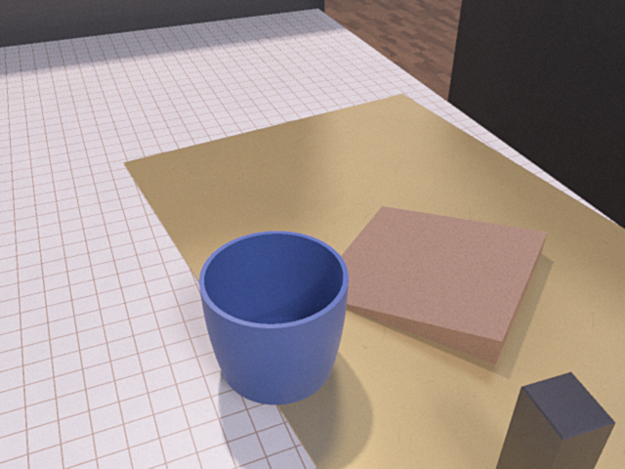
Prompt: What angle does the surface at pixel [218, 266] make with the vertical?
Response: 1 deg

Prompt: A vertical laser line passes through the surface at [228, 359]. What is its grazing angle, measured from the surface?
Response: 6 deg

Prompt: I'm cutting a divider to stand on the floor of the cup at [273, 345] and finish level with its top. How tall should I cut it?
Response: 7.1cm

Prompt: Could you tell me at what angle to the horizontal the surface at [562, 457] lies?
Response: 90 deg

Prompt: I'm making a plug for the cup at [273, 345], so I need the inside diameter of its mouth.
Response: 8.6cm

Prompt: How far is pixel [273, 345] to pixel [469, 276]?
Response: 19.1cm

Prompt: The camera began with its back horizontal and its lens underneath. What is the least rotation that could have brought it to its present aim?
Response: 53 deg

